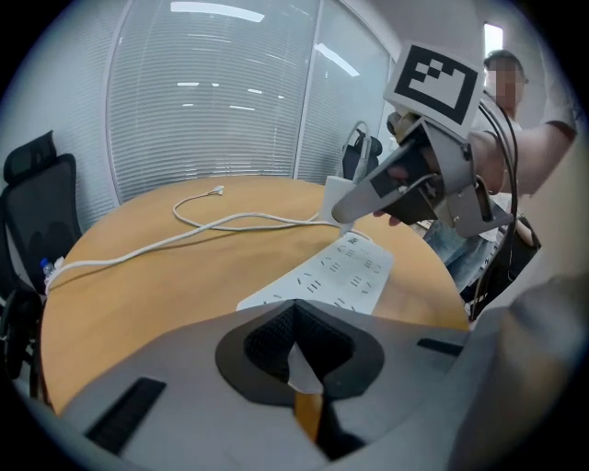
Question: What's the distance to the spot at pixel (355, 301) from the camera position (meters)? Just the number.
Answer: 0.128

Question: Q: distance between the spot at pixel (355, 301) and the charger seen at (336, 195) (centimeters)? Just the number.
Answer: 12.4

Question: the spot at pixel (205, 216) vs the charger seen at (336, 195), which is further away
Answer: spot at pixel (205, 216)

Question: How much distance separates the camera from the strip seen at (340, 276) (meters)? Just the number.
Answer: 0.154

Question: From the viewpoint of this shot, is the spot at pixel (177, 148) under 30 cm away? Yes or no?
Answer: no

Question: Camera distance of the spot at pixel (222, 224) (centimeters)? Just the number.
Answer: 24.5

